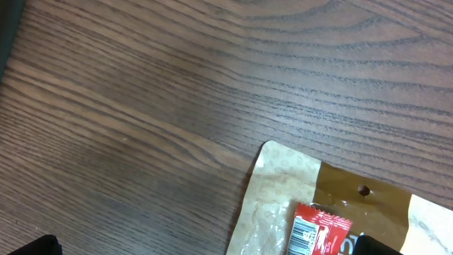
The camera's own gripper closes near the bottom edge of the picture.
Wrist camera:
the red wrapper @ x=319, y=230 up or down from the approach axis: Down.
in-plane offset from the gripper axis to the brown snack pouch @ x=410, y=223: 144 mm to the right / 55 mm down.
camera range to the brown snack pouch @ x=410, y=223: 189 mm.
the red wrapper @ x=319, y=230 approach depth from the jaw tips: 62 mm.
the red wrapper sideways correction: 73 mm to the right.
